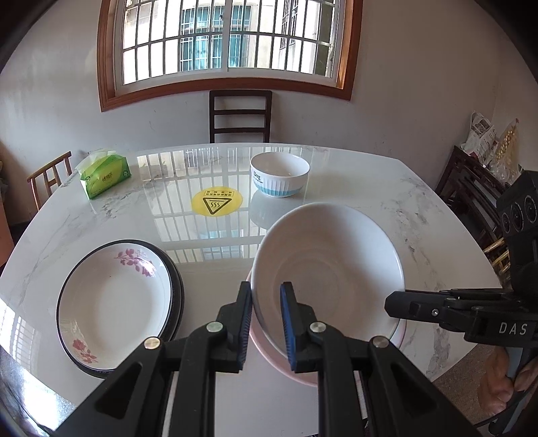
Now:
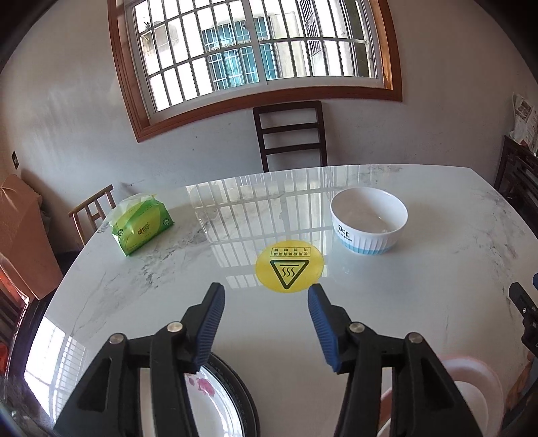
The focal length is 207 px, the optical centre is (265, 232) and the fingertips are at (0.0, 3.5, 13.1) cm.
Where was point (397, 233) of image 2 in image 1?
[299, 180]
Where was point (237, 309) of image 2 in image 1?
[175, 227]
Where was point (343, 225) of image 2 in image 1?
[257, 171]
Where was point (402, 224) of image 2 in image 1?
[303, 175]
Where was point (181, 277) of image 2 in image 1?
[135, 210]
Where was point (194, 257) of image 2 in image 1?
[146, 197]
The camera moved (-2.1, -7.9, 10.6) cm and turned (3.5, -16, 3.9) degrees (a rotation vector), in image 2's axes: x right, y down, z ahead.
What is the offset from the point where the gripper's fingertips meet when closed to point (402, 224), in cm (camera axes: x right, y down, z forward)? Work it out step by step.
Same point in image 1: (303, 175)
Lens distortion: large, but it has little effect on this depth
Corrected for the turn = (303, 175) rotated by (-3.5, 16, -3.9) degrees = (362, 179)
Parallax in y = 179 − 224 = -45 px
Pixels from centre = 179 − 232 = -53 px
Depth = (focal length × move down − pixels from centre × move ahead) / parallax = (207 × (-7.9) − (-53) × 10.6) / (-45) = (-1635.3 − (-561.8)) / (-45) = -1073.5 / (-45) = 23.9 cm
Right of the camera ≈ 18.8 cm
Down from the camera ≈ -1.2 cm
Offset = (right, down, depth) − fingertips = (18.8, -1.2, 23.9) − (0.0, 3.5, 13.1) = (18.8, -4.7, 10.8) cm
Between the fingers? no
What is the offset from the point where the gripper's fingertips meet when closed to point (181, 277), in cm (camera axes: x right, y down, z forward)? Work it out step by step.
Same point in image 1: (135, 210)
Lens distortion: too large to triangulate
Depth ≈ 30.5 cm
Right of the camera ≈ -13.4 cm
Down from the camera ≈ 7.2 cm
Offset = (right, down, depth) − fingertips = (-13.4, 7.2, 30.5) − (0.0, 3.5, 13.1) = (-13.4, 3.7, 17.4) cm
Between the fingers? no
